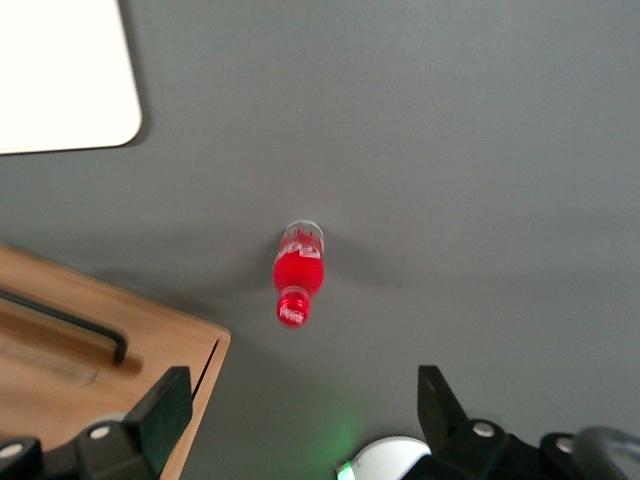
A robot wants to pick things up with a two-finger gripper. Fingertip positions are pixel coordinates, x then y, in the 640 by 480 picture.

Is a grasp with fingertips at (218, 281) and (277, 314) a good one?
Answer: No

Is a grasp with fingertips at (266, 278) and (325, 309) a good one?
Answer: Yes

